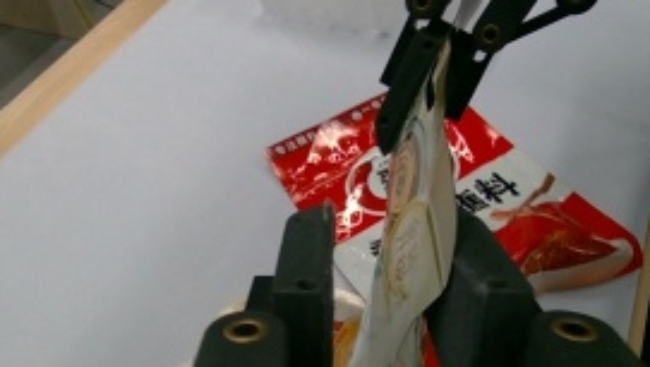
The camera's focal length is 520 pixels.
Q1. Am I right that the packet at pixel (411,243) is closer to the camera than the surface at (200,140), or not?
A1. yes

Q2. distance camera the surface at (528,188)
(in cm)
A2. 34.8

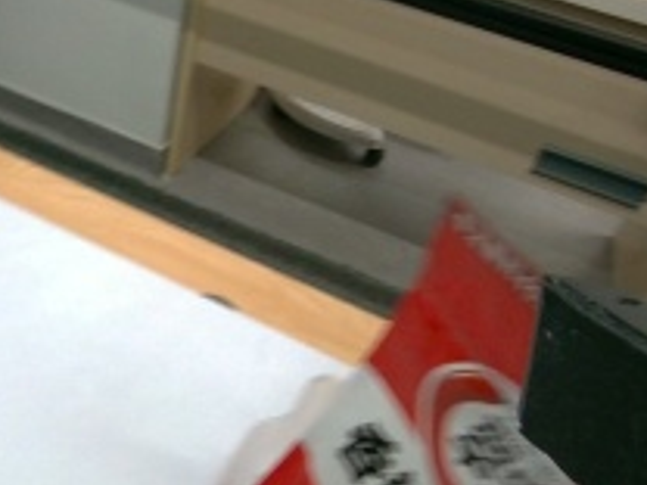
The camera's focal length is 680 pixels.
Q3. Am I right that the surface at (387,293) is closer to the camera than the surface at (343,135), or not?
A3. yes

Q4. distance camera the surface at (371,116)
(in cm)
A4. 150.7

